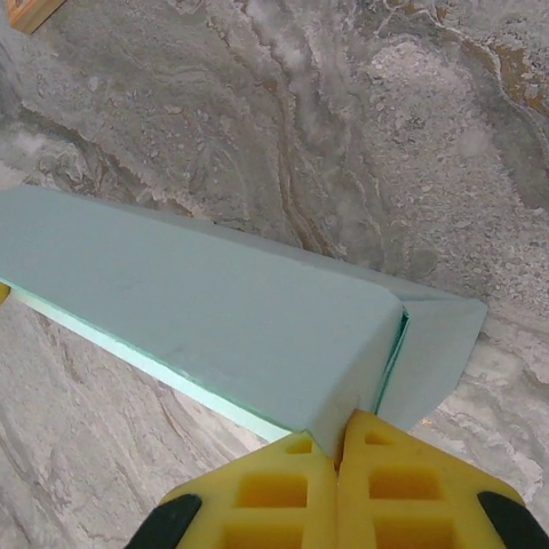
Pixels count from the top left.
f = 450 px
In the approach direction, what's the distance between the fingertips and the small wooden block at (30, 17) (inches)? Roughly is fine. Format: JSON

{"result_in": 12}

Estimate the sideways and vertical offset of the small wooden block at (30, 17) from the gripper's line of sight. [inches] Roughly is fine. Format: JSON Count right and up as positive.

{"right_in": -9, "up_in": 4}

